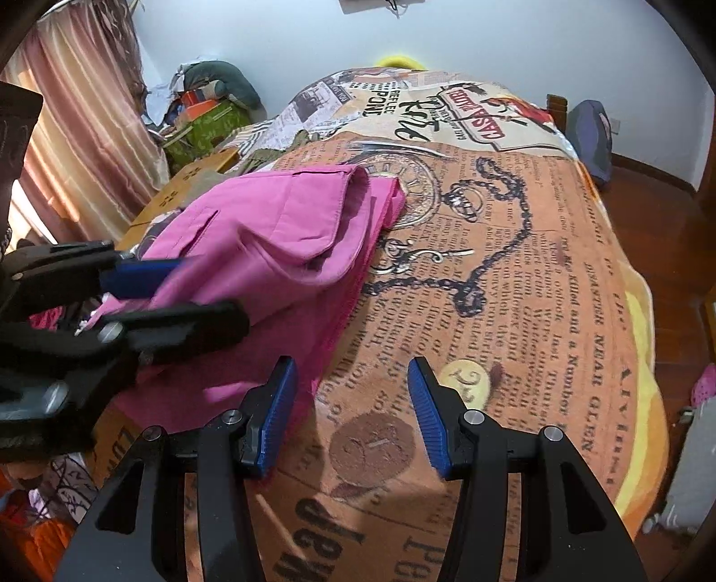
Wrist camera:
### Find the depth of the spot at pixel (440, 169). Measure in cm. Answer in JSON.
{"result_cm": 28.4}

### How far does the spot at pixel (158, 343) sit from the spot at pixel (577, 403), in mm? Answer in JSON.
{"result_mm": 201}

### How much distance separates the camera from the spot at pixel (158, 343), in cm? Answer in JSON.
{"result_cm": 6.4}

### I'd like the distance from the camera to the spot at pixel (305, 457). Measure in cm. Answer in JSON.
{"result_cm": 10.0}

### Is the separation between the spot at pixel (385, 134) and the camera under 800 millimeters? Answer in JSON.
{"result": true}

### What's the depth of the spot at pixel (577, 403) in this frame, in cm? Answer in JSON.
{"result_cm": 11.6}

